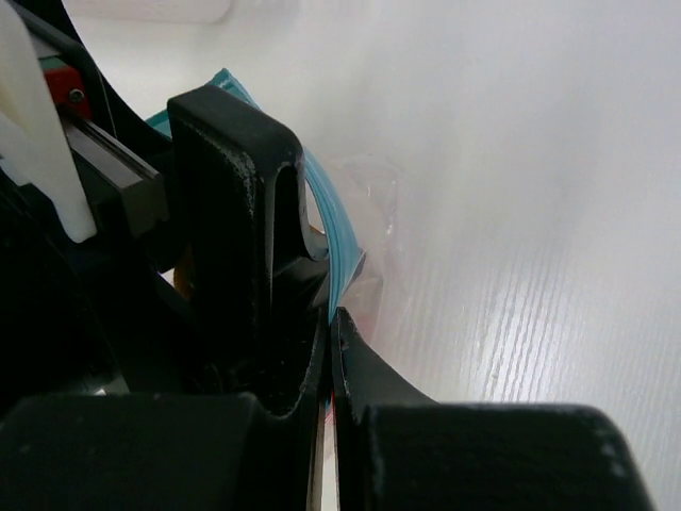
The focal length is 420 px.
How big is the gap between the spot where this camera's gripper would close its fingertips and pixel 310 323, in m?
0.026

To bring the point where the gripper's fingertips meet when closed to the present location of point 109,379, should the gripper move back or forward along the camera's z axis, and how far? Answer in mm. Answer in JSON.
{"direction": "back", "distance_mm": 60}

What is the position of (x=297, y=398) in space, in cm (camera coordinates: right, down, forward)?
(-0.8, 2.4, 7.3)

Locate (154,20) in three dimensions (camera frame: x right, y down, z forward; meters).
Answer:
(-0.138, -0.177, 0.306)

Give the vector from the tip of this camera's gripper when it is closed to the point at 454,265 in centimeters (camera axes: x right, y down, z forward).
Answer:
(7.5, -1.6, 11.2)

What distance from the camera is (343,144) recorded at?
0.277 m

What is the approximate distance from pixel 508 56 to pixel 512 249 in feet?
0.401

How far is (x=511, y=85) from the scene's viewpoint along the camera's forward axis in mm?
260

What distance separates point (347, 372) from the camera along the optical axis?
8.9 cm

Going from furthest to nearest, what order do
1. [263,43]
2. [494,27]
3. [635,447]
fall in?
[263,43] → [494,27] → [635,447]

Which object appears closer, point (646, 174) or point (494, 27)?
point (646, 174)

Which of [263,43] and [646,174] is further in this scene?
[263,43]

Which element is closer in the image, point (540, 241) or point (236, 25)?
point (540, 241)

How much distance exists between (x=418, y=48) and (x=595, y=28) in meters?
0.107

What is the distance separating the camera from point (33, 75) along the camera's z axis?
62mm

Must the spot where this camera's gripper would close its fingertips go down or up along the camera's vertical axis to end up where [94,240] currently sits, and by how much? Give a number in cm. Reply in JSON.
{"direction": "up", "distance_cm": 2.3}

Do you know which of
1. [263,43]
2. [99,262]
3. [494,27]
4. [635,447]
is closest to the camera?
[99,262]

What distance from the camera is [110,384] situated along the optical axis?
0.296ft

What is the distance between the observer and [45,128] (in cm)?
6.1

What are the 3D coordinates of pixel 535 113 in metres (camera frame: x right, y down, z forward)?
(0.121, -0.090, 0.257)

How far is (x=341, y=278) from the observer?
132 mm

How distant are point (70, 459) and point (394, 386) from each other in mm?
59

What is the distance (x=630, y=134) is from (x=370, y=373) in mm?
250

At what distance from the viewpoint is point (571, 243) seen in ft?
0.817

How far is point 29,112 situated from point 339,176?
222 mm

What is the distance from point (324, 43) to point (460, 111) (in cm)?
10.4

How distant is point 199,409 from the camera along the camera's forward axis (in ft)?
0.109
